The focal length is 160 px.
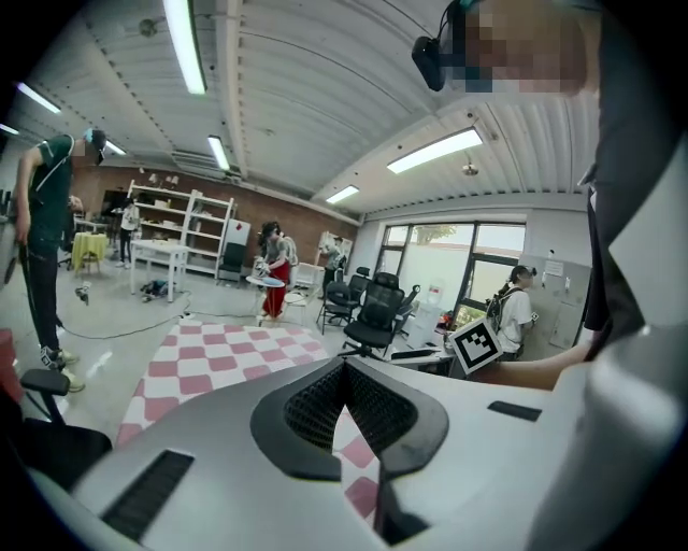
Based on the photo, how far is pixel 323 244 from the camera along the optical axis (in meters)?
5.046

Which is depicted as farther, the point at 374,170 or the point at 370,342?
the point at 374,170

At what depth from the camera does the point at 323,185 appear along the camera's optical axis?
3.761m

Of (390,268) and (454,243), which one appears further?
(390,268)

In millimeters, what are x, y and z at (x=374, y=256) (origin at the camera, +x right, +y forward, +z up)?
(915, 4621, 587)

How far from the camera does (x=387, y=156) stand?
211.7 centimetres

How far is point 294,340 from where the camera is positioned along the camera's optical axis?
0.671 metres

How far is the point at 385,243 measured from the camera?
4.560 meters

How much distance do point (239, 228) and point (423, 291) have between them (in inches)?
181.21

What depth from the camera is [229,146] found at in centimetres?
240.4

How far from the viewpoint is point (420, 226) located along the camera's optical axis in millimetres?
3622

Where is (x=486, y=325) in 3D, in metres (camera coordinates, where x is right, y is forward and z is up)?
(0.217, 0.193, -0.074)

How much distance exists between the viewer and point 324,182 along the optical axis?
356.7 centimetres

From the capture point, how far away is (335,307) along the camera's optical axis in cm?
257.9

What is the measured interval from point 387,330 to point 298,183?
4045 millimetres

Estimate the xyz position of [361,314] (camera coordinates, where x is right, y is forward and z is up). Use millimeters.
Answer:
(253, 2153, -513)

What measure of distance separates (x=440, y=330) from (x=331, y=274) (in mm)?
2899

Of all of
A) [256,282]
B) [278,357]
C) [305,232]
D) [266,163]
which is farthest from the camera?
[305,232]

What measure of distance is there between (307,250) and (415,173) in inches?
142.97

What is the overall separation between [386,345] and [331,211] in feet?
14.100

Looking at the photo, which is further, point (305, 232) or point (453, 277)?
point (305, 232)

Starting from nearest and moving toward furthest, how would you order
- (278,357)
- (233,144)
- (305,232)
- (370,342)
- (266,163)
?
1. (278,357)
2. (370,342)
3. (233,144)
4. (266,163)
5. (305,232)

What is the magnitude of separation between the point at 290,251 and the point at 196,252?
302.0cm
